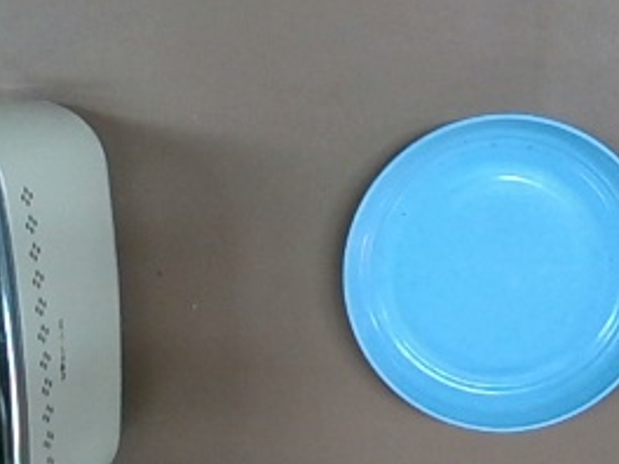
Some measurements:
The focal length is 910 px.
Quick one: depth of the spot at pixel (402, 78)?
about 55.9 cm
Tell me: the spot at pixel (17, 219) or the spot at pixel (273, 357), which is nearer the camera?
the spot at pixel (17, 219)
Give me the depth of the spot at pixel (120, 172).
about 57.8 cm
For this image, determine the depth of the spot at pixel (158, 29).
about 56.4 cm
